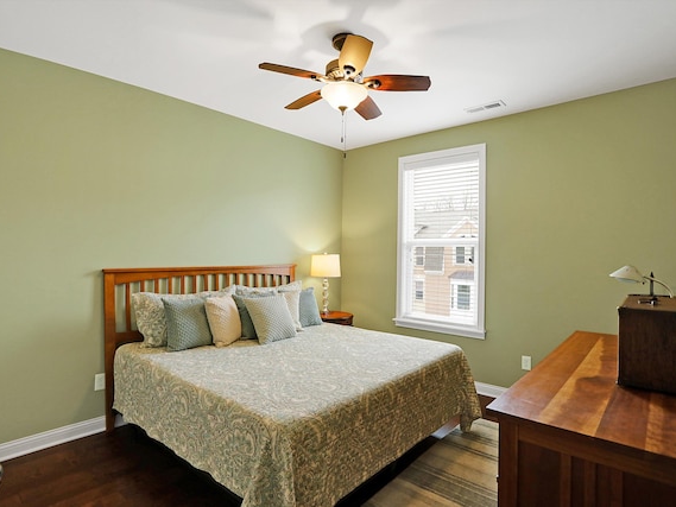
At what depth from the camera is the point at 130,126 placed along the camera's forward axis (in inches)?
116

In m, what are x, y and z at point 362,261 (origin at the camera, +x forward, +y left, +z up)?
(4.65, -0.30, -0.10)

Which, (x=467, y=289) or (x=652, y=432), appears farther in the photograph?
(x=467, y=289)

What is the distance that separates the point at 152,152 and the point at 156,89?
0.50 metres

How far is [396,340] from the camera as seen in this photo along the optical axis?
3079 mm

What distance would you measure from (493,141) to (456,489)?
2.92m

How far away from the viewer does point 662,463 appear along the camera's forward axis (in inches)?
38.2

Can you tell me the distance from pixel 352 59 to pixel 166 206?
2023 millimetres

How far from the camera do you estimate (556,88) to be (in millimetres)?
2974

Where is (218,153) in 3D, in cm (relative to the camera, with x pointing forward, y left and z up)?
(354, 113, 94)

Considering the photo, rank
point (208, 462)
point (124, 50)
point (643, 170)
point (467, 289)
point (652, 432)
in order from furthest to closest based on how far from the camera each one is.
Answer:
point (467, 289)
point (643, 170)
point (124, 50)
point (208, 462)
point (652, 432)

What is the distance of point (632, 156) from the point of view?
295cm

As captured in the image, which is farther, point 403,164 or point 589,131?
point 403,164

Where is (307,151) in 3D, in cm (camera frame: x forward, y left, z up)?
(441, 36, 119)

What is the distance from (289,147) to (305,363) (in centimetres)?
259

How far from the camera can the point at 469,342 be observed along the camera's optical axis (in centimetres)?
378

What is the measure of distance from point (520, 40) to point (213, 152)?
2581mm

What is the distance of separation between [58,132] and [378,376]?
2717 millimetres

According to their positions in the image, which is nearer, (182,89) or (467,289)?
(182,89)

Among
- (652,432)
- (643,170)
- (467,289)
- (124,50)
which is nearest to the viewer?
(652,432)

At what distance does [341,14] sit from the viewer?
2062 mm

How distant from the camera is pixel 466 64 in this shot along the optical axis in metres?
2.61

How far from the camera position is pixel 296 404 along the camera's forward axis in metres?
1.81
